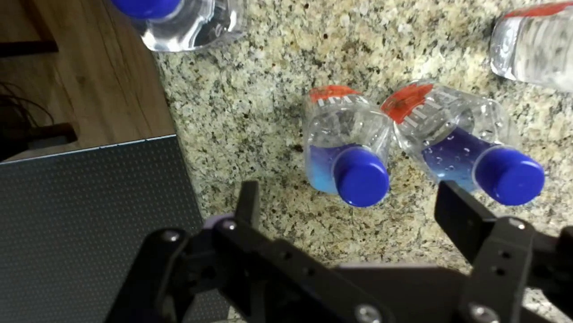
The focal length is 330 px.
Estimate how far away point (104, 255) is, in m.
1.47
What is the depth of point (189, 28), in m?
0.19
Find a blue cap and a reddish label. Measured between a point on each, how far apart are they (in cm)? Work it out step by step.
Blue cap: pixel (359, 169), depth: about 18.2 cm
Reddish label: pixel (399, 106), depth: about 29.6 cm
Difference in the image plane: about 8.2 cm
Depth difference = 29.6 - 18.2 = 11.4 cm
Distance = sqrt(difference in the image plane^2 + depth difference^2) = sqrt(8.2^2 + 11.4^2) = 14.0 cm
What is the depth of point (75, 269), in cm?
150.3
